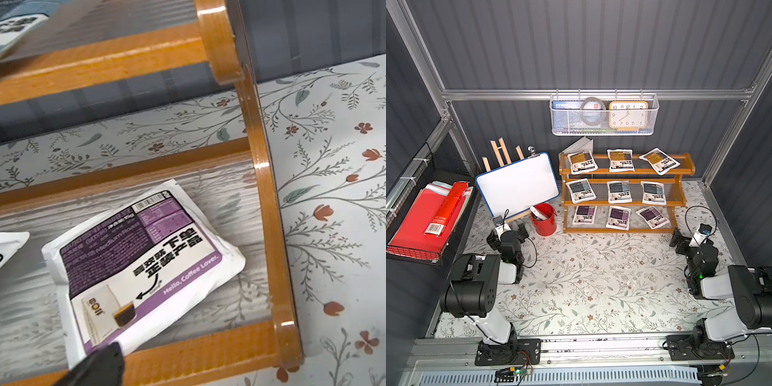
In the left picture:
- In this picture, how far from the camera is the purple bag located at (x=143, y=274)? I need it in metres.
- approx. 0.239 metres
- i need the depth for pixel (x=58, y=226)
I need it in metres.
- approx. 0.347 metres
- distance from camera to pixel (x=313, y=270)? I need it in metres.
- approx. 0.234 metres
- How much distance separates the camera from pixel (x=165, y=319)? I need it in metres.
- approx. 0.215 metres
- What's the front-to-back distance from pixel (x=16, y=31) to pixel (x=354, y=172), relative to the camera? I need it in metres.
- approx. 0.119 metres
